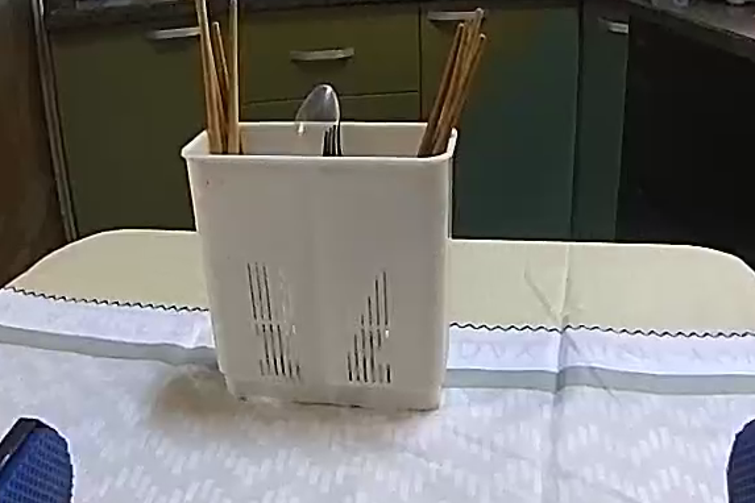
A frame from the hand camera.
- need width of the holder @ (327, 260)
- 13.5 cm
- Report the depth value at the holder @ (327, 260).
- 43.8 cm
